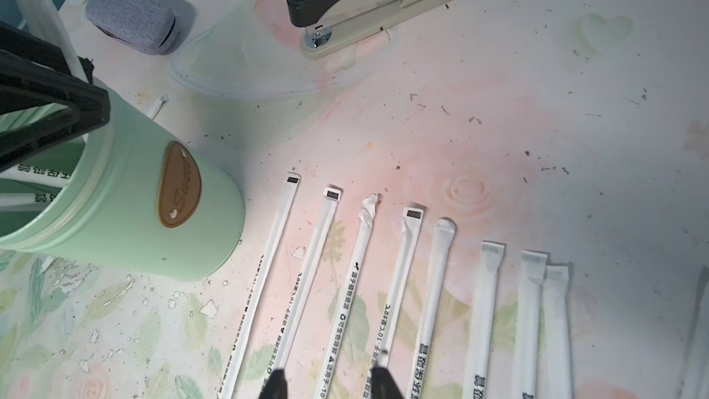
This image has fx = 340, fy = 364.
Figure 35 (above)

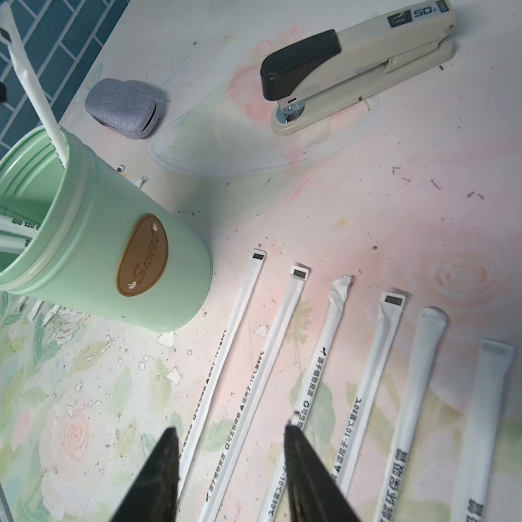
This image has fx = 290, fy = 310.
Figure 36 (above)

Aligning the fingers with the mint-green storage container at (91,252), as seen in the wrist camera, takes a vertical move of 1.7 centimeters up.
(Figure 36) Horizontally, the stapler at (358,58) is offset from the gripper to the right.
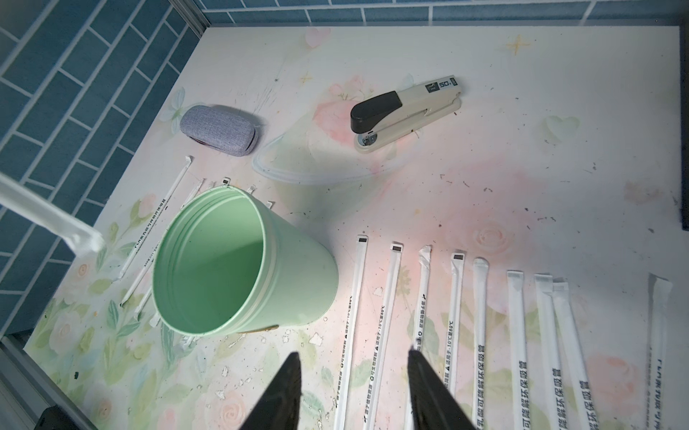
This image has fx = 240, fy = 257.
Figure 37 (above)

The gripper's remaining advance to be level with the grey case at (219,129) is 36.5 centimeters.
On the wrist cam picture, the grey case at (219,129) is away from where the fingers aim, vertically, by 3.8 centimeters up.
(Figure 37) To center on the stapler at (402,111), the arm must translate right.
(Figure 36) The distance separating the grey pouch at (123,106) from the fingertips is 42.9 centimeters.
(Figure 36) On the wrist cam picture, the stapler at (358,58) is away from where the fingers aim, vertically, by 12.6 centimeters up.
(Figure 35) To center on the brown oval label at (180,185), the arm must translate left.
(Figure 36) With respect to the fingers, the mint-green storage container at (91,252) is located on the left.
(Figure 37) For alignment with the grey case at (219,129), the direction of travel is left.
